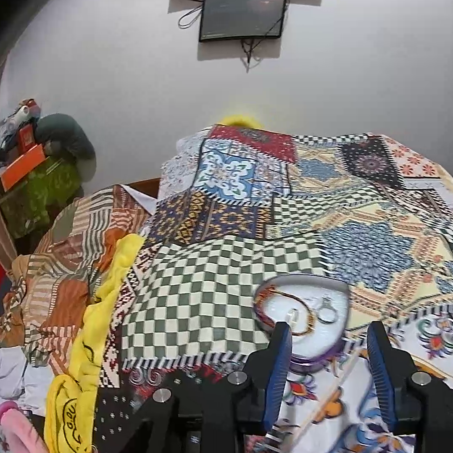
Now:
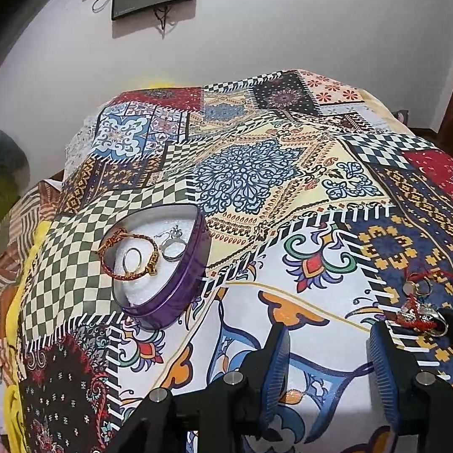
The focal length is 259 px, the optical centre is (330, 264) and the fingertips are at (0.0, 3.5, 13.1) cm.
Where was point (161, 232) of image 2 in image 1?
[310, 296]
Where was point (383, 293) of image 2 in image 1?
out of view
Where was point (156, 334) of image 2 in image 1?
[304, 377]
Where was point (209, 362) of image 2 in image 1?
[360, 401]
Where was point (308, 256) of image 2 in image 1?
[433, 335]
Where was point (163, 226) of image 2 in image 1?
[311, 291]
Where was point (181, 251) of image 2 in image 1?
[334, 317]
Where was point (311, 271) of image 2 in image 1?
[436, 346]
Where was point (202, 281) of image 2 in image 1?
[343, 340]
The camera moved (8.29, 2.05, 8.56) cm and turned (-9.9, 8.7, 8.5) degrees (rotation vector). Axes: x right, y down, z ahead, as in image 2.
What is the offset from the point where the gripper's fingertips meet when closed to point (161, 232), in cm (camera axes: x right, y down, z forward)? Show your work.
Same point in image 1: (310, 296)
Lens distortion: too large to triangulate
Depth by eye ≈ 18.1 cm
Right of the camera ≈ -14.1 cm
Down from the camera ≈ -2.7 cm
From the fingertips = (right, down, depth) - fingertips = (-14.1, -2.7, 18.1) - (0.0, 3.5, 13.1) = (-14.1, -6.2, 5.0) cm
Between the fingers? no
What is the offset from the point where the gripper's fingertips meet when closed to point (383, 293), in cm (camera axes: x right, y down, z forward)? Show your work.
Same point in image 1: out of view, so can't triangulate
Depth by eye ≈ 15.5 cm
Right of the camera = (x - centre x) · depth / focal length = (383 - 330) · 15.5 / 259 = 3.2 cm
Down from the camera = (y - centre y) · depth / focal length = (293 - 264) · 15.5 / 259 = 1.7 cm
From the fingertips = (right, down, depth) - fingertips = (3.2, 1.7, 15.5) - (0.0, 3.5, 13.1) = (3.2, -1.8, 2.4) cm
Between the fingers? no
